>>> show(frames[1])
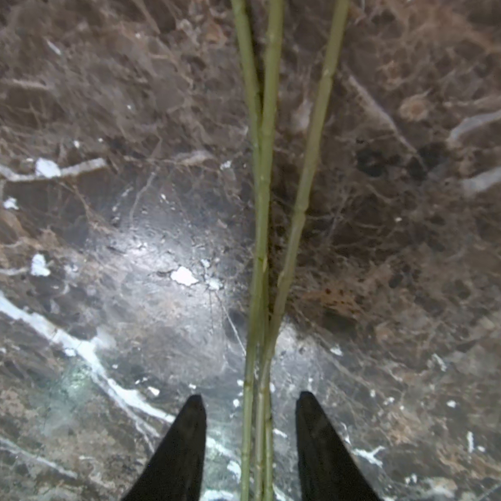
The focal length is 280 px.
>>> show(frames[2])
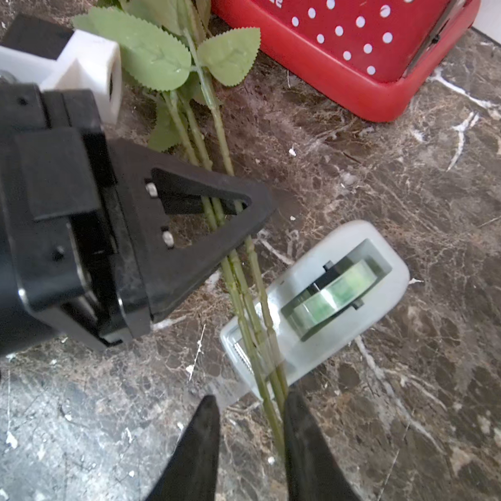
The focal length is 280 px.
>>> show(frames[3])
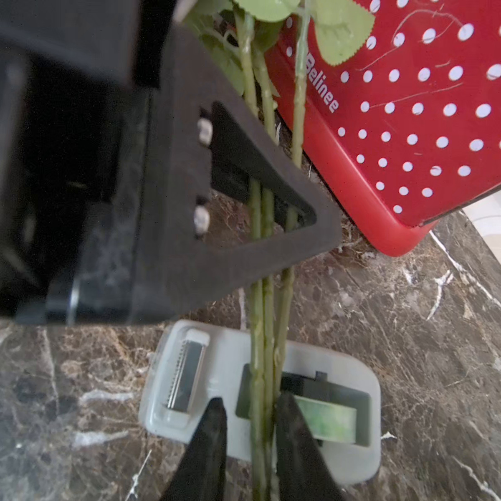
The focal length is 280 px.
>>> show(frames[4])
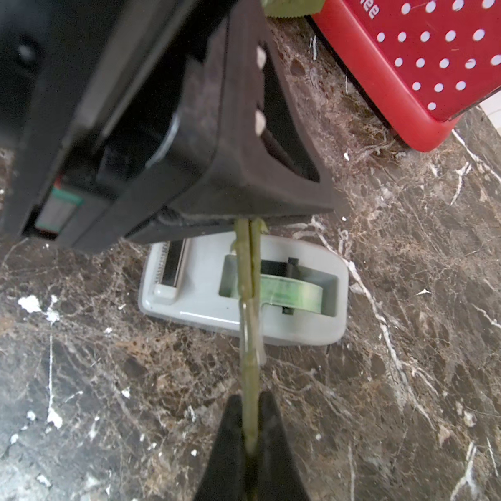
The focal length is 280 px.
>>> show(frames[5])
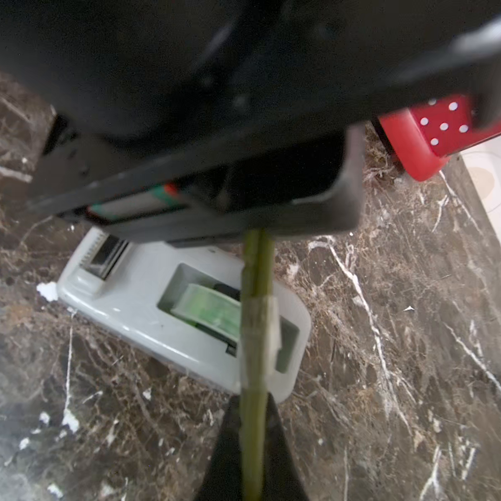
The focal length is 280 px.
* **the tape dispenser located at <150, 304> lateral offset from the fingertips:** Left by 0.044 meters.
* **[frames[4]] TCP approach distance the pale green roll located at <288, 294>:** 0.055 meters.
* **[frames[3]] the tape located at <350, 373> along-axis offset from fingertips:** 0.041 meters.
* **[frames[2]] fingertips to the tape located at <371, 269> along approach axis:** 0.080 meters.
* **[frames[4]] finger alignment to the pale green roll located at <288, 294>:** Right by 0.018 meters, then up by 0.006 meters.
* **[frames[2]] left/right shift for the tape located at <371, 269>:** Right by 0.070 meters.
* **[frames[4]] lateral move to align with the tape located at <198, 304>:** Left by 0.027 meters.
